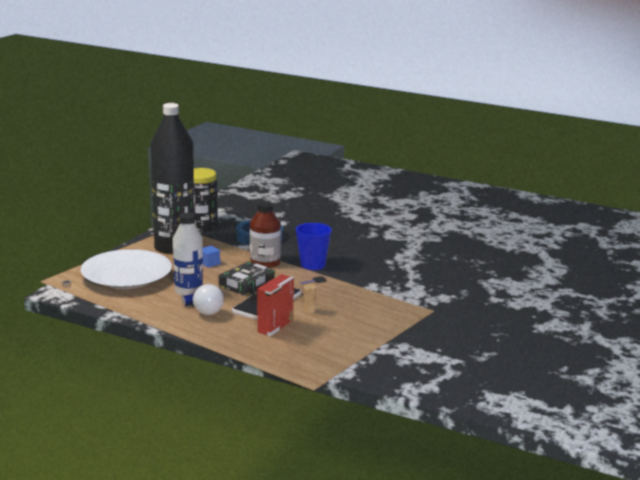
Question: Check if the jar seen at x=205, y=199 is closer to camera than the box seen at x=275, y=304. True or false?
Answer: false

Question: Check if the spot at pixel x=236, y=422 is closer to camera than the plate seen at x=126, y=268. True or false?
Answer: false

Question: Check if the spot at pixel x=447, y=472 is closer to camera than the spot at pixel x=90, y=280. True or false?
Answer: false

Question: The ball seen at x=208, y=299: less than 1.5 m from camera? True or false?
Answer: false

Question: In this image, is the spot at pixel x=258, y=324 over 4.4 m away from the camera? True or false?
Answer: false

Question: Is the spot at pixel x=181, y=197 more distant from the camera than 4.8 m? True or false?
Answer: false

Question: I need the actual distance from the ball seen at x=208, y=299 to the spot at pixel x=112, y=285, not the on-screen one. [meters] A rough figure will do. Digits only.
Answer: 0.2

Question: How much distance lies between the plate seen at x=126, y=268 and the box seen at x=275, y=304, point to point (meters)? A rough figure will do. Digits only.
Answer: 0.4

